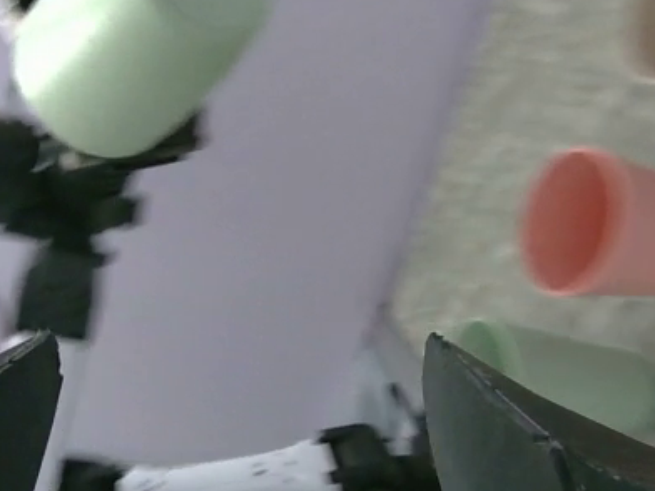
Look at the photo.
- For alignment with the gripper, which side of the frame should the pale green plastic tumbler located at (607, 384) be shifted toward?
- left
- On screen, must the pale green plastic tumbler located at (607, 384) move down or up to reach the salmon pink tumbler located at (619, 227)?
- up
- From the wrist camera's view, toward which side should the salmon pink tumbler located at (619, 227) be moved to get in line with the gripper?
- left
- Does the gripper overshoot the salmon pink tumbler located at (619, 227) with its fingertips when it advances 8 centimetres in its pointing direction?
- nope
